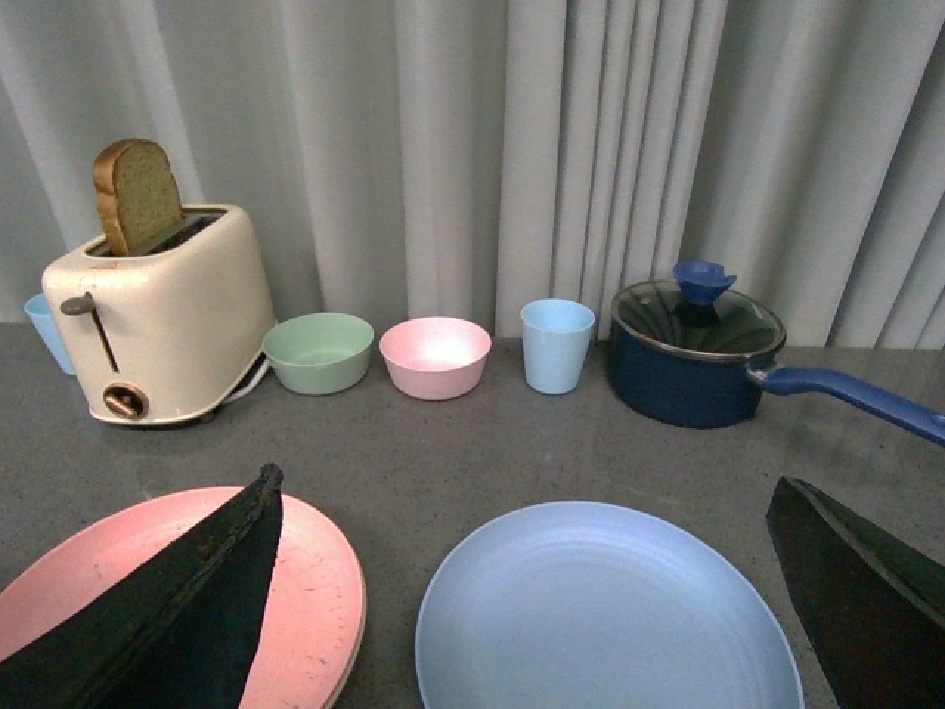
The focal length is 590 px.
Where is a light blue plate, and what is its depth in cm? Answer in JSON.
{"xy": [569, 604], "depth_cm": 39.7}
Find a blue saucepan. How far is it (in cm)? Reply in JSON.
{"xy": [694, 346], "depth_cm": 54.3}
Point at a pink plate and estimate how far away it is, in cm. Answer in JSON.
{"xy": [313, 624], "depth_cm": 37.5}
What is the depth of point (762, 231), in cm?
65.4
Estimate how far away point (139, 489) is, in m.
0.496
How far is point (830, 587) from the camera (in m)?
0.085
